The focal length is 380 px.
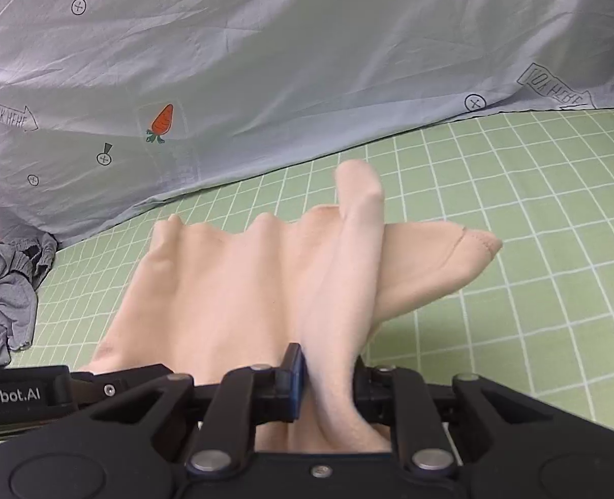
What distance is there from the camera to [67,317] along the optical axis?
49.4cm

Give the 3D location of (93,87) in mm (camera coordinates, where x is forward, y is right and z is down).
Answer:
(474, -329, -246)

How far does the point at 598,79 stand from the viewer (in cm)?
35.4

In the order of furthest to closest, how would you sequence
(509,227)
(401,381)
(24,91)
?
(24,91) > (509,227) > (401,381)

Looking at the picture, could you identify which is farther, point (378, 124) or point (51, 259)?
point (51, 259)

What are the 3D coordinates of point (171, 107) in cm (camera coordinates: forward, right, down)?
(51.1, -20.3, -21.1)

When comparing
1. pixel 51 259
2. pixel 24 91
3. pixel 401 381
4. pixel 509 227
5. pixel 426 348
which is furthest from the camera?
pixel 51 259

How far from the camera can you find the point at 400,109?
1.550 feet

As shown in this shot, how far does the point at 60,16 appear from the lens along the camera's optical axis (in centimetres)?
39.6

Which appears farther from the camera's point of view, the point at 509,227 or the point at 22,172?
the point at 22,172

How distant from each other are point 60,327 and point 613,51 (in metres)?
0.876

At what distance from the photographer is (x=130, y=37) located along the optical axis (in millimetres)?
431

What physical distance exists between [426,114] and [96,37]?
0.487 metres

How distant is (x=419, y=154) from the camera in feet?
1.406

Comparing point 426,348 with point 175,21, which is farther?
point 175,21

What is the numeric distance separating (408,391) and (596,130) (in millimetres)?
445

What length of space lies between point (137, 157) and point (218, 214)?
203 millimetres

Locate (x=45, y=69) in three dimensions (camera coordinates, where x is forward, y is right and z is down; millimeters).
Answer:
(446, -420, -286)

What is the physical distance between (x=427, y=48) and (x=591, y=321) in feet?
1.227

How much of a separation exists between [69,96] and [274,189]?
37.5 cm

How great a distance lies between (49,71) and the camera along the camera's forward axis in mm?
449

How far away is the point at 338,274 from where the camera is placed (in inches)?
5.24

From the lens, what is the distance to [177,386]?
0.274 feet
